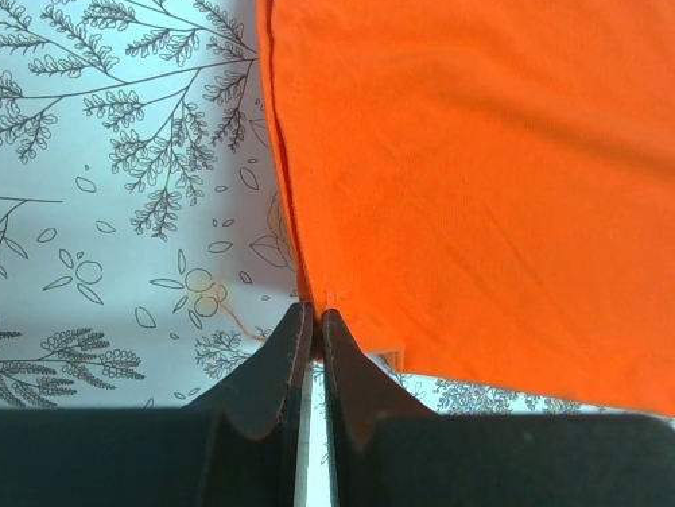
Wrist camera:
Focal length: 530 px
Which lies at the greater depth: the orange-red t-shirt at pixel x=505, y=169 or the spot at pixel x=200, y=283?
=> The orange-red t-shirt at pixel x=505, y=169.
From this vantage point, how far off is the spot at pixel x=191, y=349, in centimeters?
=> 18.8 cm.
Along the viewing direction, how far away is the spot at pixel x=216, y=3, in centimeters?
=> 19.0 cm.
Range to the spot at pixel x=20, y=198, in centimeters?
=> 16.5 cm.
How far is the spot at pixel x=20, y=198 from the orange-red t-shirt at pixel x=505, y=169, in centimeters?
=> 19.6 cm.
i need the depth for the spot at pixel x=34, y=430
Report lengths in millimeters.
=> 32 mm.
